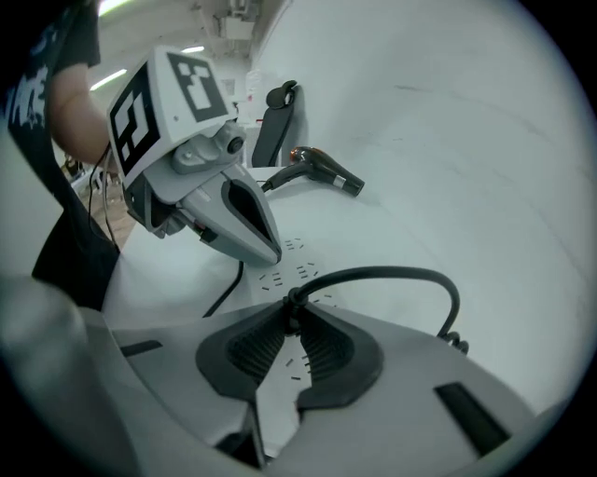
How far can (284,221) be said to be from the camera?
0.258 m

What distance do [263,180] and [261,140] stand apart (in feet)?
2.503

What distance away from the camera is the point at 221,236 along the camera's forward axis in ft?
0.334

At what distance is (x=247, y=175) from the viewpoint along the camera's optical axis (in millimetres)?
143

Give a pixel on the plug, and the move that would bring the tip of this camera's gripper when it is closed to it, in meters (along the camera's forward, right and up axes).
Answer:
(294, 299), offset (-0.007, 0.005, 0.005)

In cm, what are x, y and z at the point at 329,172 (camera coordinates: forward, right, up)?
(35.9, 8.8, 17.0)

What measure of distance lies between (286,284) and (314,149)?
390 millimetres

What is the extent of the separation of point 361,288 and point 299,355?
119 millimetres

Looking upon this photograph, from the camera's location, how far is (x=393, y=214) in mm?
318

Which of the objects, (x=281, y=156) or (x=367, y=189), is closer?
(x=367, y=189)

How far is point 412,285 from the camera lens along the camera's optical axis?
17.8 centimetres

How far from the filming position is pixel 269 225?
5.63 inches

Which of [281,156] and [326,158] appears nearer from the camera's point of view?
[326,158]

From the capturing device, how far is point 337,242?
0.758 feet

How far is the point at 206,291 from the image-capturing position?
0.491 ft

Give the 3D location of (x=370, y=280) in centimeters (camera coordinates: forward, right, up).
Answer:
(18.3, 10.5, -6.5)

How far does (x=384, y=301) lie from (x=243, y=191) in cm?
21.8

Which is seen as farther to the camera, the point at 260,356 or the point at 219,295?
the point at 219,295
